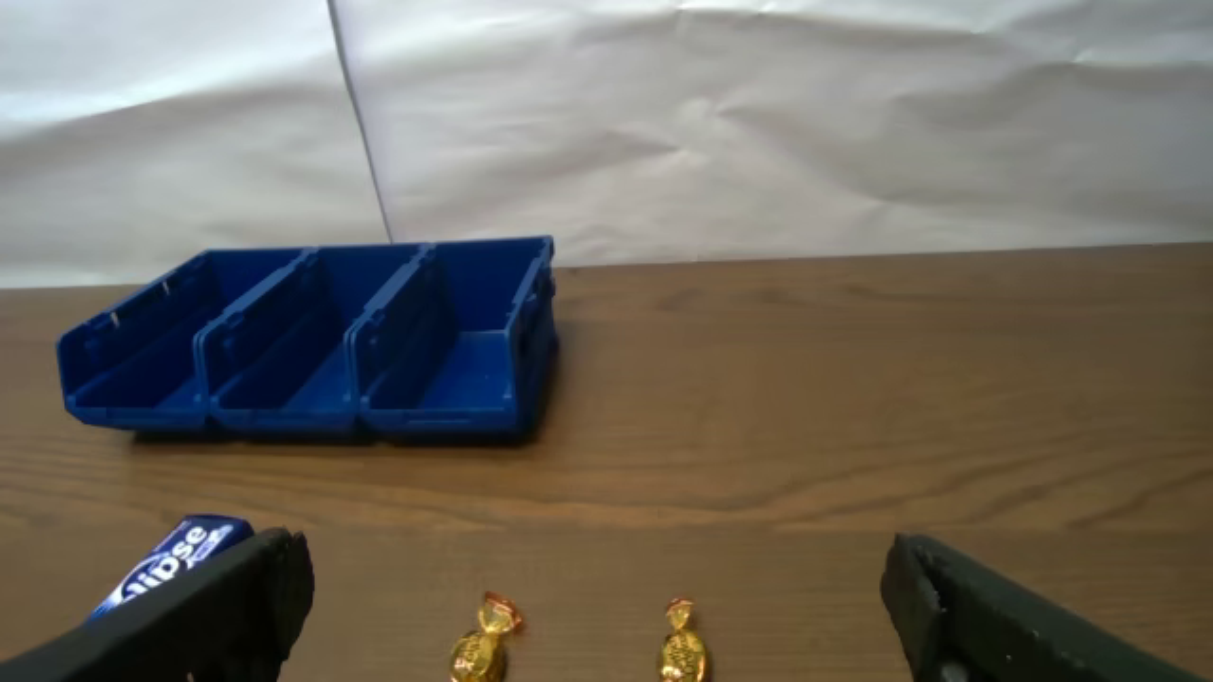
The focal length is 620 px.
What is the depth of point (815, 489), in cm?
33.8
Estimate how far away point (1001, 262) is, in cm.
55.9
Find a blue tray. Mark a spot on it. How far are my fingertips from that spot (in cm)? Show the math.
Where the fingertips would meet: at (605, 537), depth ≈ 9.9 cm
Blue tray: at (355, 368), depth ≈ 36.6 cm
Forward = object depth − fingertip depth = 36.6 − 9.9 = 26.7 cm
Right of the fingertips ≈ -14.7 cm
Down from the fingertips ≈ -1.8 cm
Total distance = √(forward² + right² + down²) = √(26.7² + (-14.7)² + (-1.8)²) = 30.5 cm
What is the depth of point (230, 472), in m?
0.390
